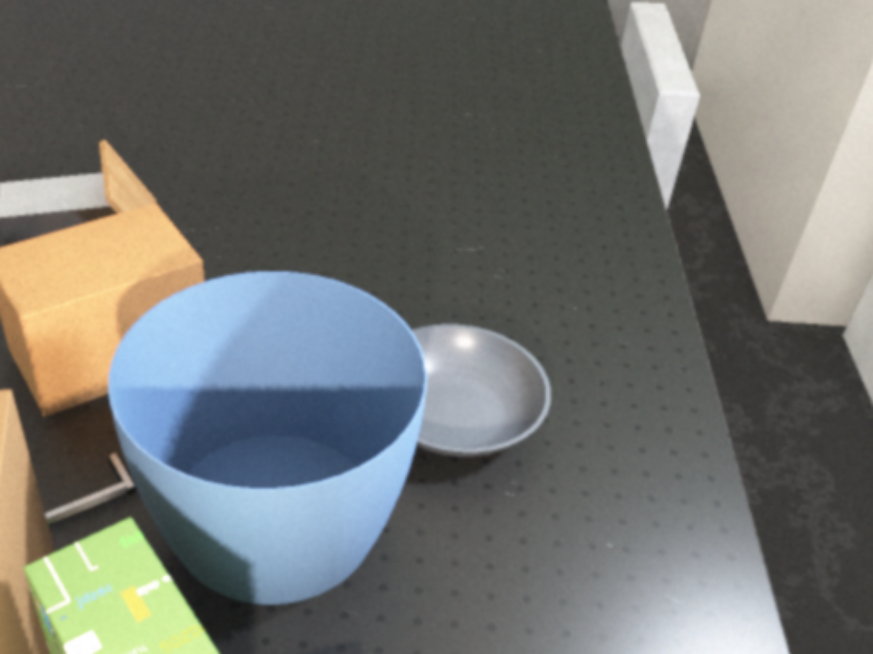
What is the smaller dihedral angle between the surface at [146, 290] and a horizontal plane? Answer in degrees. 90°
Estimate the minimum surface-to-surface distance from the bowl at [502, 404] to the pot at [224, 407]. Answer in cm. 1.6 centimetres
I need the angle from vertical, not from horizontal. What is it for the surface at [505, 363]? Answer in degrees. 39°
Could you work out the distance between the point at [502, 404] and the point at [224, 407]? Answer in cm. 19.2 centimetres
